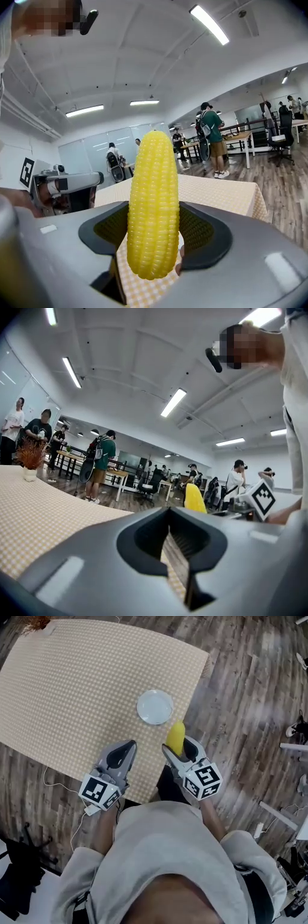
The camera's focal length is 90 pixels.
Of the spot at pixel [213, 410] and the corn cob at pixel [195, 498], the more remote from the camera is the spot at pixel [213, 410].
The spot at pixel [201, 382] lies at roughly 1.74 meters from the camera.
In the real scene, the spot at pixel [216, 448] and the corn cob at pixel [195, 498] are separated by 5.33 meters, point to point.
